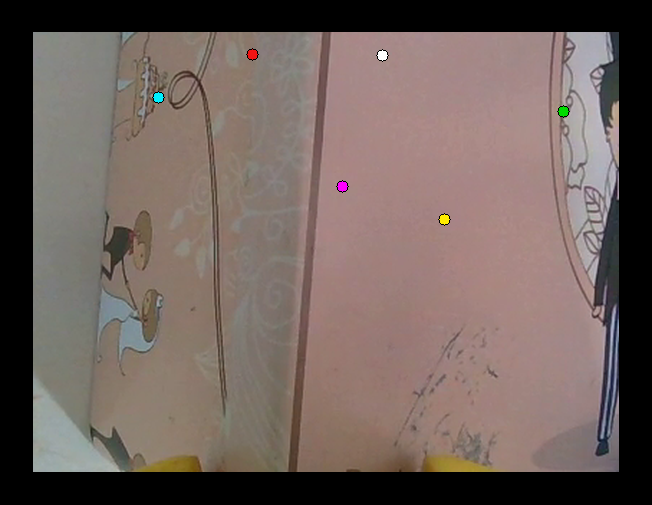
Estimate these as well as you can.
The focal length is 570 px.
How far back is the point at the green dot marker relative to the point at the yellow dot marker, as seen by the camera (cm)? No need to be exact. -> 2
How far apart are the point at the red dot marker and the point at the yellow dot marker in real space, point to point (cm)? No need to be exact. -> 4
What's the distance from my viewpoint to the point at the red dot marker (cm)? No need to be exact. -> 9
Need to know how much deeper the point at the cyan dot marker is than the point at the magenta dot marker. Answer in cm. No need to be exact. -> 3
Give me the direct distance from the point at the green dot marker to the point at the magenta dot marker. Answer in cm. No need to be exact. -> 6
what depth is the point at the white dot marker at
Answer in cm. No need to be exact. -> 9
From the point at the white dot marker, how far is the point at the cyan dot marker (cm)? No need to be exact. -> 5
